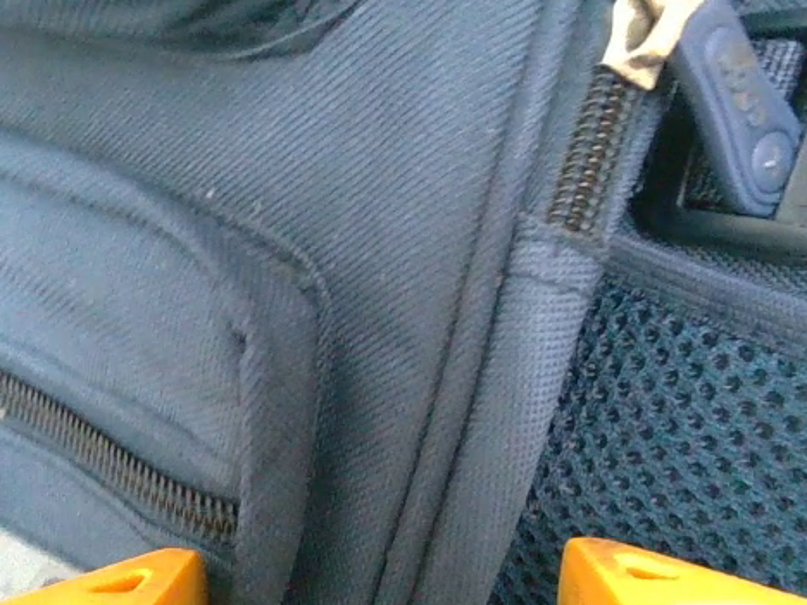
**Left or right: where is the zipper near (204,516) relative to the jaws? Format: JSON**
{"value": "left"}

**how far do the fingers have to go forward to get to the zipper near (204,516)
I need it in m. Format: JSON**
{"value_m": 0.008}

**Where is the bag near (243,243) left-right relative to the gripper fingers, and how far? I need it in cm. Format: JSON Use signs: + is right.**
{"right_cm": -1.9}

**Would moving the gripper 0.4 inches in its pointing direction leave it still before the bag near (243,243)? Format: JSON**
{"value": true}

